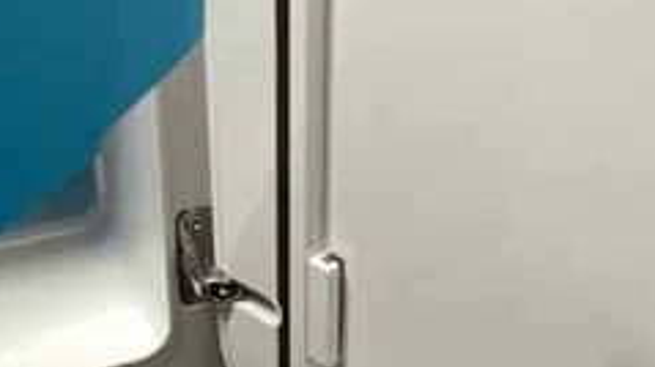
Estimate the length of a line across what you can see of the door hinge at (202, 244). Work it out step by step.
Physical size ≈ 2.8 cm
Opposite edges: (194, 210), (216, 303)
Size in the image = √((216 - 194)² + (303 - 210)²) = 96 px
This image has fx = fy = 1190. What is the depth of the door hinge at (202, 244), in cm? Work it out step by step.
Depth = focal length · physical size / size in the image = 1190 · 2.8 / 96 = 34.7 cm
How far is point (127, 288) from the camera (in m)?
0.40
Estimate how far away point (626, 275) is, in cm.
25.5
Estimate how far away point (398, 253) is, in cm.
30.3
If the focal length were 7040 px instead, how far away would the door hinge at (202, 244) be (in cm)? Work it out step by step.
Depth = focal length · physical size / size in the image = 7040 · 2.8 / 96 = 205.3 cm
